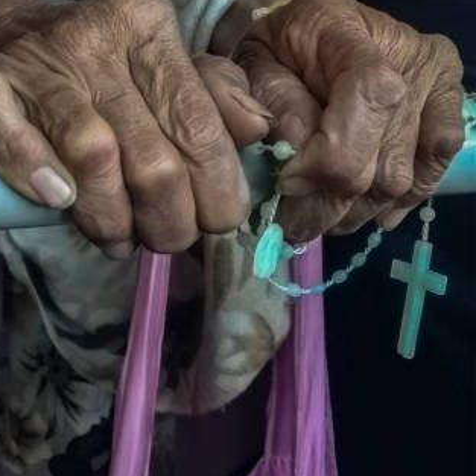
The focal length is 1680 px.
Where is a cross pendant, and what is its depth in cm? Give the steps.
Pixel: (415, 292)
Edges: (406, 356), (425, 242)
Apparent size = sqrt((425 - 406)^2 + (356 - 242)^2) = 116 px
True size ≈ 4.8 cm
Depth = focal length * true size / apparent size = 1680 * 4.8 / 116 = 69.5 cm
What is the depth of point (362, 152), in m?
0.632
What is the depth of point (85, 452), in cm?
95.1
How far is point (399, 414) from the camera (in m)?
0.846
